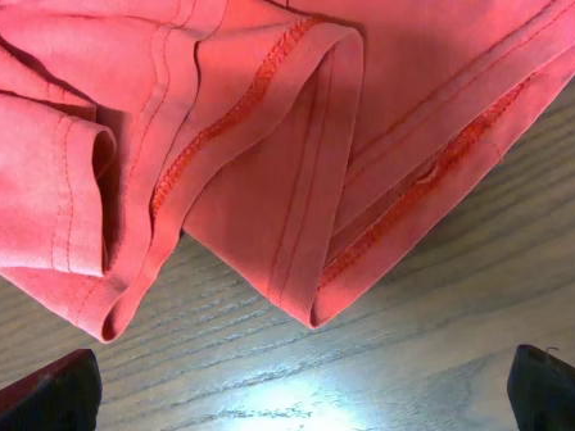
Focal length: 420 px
Q1. How far ahead of your fingertips is the red cloth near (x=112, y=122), counting only the way the gripper faces? Measure in centimeters.
A1. 10.2 centimeters

Q2. what sideways move puts the gripper in line with the red cloth? Measure in centimeters.
A2. 7.8 centimeters to the left

